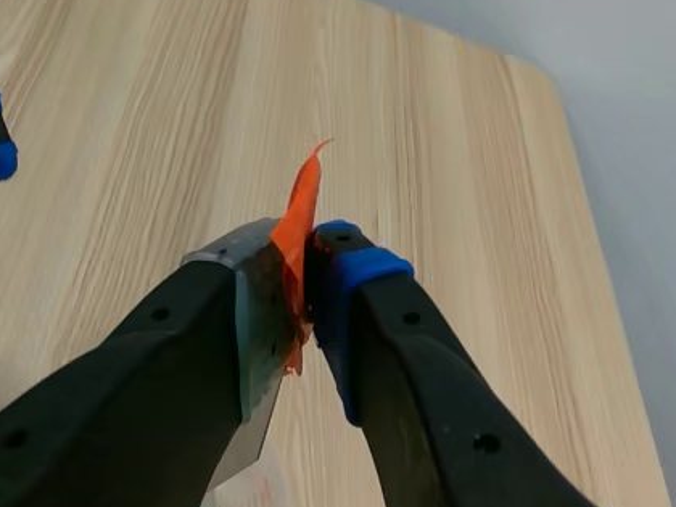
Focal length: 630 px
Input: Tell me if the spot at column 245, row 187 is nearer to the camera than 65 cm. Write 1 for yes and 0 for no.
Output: 1
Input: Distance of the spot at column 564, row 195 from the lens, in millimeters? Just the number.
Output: 663
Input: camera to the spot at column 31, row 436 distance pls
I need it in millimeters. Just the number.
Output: 64
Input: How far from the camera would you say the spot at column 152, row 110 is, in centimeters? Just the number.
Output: 51.5
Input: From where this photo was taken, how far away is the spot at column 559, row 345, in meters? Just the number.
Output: 0.548
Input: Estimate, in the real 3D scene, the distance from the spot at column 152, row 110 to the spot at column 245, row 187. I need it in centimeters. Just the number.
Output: 10.0
